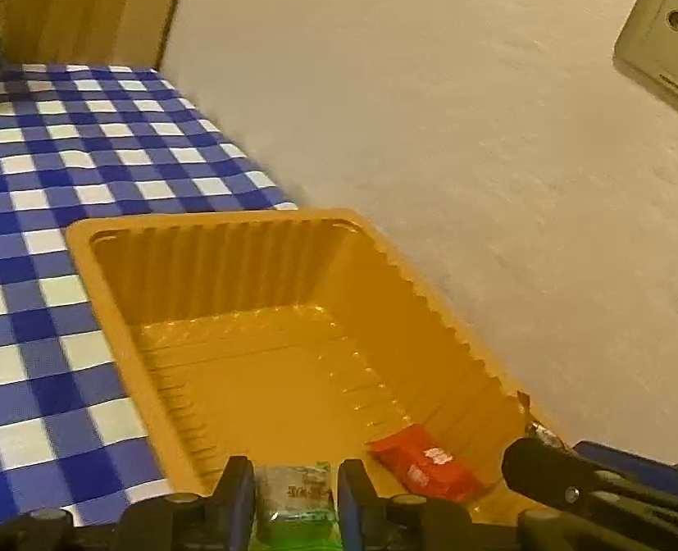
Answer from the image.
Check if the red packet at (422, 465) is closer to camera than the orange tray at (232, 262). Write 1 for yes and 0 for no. 1
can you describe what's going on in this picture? a plastic tray sits on a covered table next to a pale wall, with a small red packet lying inside it. dark gripper fingers at the bottom of the view are around a small clear and green packet. part of a light-coloured wall fitting shows in the top right corner.
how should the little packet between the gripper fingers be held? gently, so it doesn't get crushed
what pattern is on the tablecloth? blue and white checks
